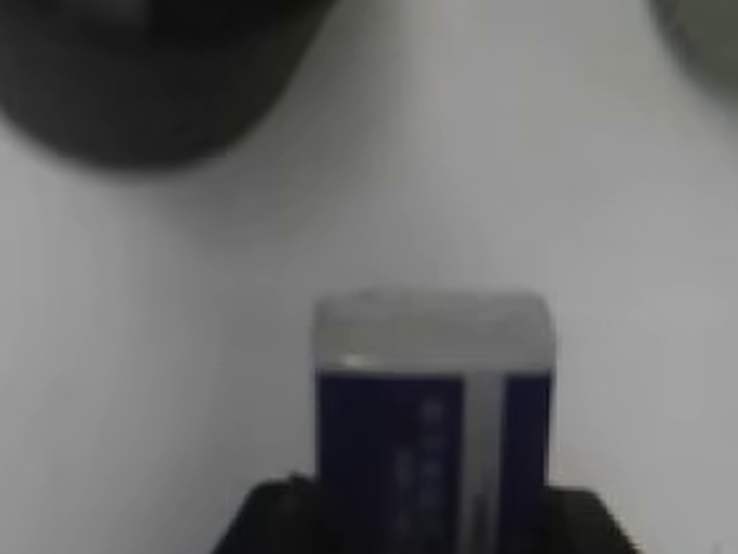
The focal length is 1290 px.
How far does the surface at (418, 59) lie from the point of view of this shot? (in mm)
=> 302 millimeters.
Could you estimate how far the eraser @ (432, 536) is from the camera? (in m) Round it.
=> 0.12 meters.
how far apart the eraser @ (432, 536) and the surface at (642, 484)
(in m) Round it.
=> 0.20 meters.
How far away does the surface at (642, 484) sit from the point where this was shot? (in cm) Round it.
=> 31 centimeters.
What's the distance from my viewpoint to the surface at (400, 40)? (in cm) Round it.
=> 30 centimeters.
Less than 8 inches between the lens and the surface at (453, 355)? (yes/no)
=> Yes.
